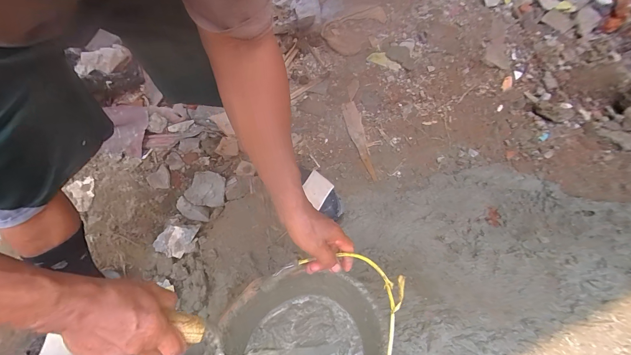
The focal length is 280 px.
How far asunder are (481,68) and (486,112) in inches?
6.84

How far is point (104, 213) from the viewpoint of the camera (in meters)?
0.77

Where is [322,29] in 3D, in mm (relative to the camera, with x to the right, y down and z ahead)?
(26, -555, 1048)

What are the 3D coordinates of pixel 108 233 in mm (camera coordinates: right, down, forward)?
(-564, 153, 761)

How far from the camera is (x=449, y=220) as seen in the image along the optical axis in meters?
0.73

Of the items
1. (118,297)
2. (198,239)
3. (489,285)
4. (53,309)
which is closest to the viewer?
(53,309)

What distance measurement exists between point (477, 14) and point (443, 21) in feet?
0.50

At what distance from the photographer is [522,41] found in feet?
3.45

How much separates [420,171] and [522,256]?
0.32 metres

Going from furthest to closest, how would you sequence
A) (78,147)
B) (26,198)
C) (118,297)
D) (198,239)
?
(198,239) > (78,147) > (26,198) > (118,297)

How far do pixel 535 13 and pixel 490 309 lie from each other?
3.895 feet

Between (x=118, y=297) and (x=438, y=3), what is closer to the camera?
(x=118, y=297)

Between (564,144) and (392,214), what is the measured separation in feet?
1.93

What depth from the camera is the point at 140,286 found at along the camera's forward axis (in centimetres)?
31.1

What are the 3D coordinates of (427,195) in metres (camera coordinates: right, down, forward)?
(0.314, 0.050, 0.781)

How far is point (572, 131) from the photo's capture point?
0.85 m

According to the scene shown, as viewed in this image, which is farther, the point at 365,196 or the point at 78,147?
the point at 365,196

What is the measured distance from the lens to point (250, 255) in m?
0.69

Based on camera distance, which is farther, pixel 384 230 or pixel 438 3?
pixel 438 3

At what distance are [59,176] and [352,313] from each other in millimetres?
577

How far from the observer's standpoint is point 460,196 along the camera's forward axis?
0.77m

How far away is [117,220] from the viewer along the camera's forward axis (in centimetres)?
76.6

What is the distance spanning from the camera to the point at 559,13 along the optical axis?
3.554 ft
